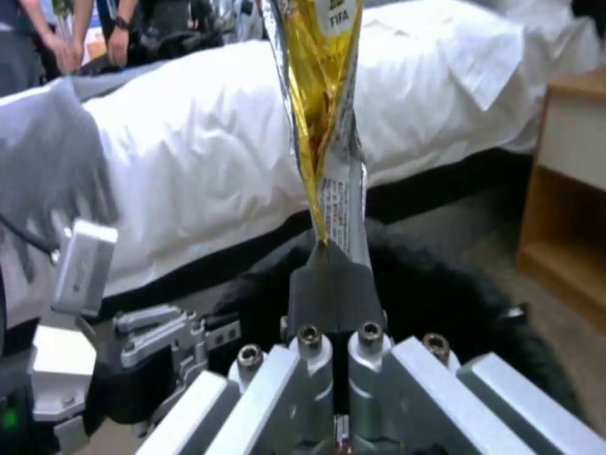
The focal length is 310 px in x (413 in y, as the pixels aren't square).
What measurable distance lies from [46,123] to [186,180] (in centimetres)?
25.6

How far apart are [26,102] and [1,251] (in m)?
0.214

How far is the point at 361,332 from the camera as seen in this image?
0.098 meters

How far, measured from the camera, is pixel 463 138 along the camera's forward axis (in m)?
0.779

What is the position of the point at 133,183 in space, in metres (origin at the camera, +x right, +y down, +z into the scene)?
(-0.329, -0.060, 0.602)

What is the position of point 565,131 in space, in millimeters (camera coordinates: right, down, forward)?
(651, -174, 760)

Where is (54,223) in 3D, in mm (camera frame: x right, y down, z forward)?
(-470, -2, 583)

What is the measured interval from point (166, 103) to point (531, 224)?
3.348 ft

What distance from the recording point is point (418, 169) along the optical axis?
791mm

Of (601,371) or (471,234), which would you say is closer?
(601,371)

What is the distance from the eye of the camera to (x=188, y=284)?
762 millimetres

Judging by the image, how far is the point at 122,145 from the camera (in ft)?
1.952

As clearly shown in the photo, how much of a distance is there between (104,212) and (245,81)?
1.125ft

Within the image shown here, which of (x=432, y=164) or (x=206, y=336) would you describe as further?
(x=432, y=164)

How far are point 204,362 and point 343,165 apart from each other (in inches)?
7.21

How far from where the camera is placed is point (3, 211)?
554 millimetres

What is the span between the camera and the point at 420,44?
0.766 meters

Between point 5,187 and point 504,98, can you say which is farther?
point 504,98

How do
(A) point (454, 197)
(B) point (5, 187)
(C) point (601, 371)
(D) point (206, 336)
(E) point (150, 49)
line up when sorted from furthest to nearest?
(E) point (150, 49) > (A) point (454, 197) > (C) point (601, 371) > (B) point (5, 187) > (D) point (206, 336)

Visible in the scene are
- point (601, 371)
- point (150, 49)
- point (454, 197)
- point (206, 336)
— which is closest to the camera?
point (206, 336)

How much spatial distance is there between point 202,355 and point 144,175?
44.2 centimetres

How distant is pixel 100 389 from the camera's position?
227 millimetres

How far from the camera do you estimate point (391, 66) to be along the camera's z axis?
2.380ft
